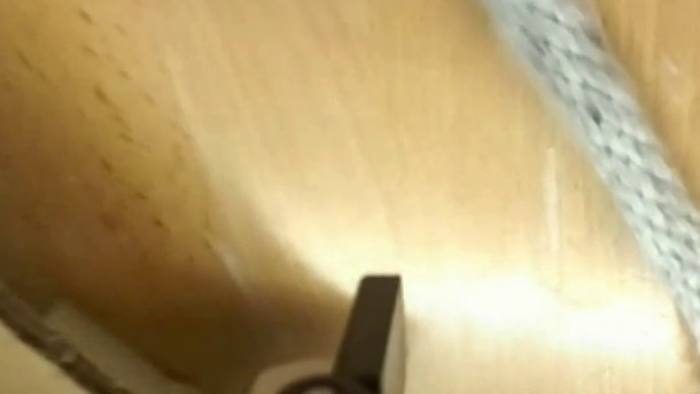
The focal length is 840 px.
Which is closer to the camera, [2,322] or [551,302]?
[2,322]

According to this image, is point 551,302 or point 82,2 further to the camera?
point 551,302

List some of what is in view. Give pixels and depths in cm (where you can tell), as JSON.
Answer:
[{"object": "table", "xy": [336, 76], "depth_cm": 20.0}, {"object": "rope", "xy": [608, 111]}]

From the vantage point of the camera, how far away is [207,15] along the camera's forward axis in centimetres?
19.6

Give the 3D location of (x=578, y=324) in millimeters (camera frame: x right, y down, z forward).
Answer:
(63, 35, 225)

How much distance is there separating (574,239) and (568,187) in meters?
0.015

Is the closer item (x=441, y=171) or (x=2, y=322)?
(x=2, y=322)

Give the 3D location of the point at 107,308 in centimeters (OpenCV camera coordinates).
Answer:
(-6.1, 2.9, 22.7)

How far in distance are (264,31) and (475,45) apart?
0.154 feet

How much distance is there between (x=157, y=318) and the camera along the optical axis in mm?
228

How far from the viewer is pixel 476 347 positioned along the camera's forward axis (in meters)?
0.230

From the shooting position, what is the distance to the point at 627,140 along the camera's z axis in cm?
20.2

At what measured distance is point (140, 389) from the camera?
0.697 ft

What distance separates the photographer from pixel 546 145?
0.670 ft

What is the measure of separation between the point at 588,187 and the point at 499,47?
43mm

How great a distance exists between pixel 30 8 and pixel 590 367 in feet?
0.536

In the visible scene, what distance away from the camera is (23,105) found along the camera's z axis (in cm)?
20.5

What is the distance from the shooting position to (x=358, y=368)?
121mm
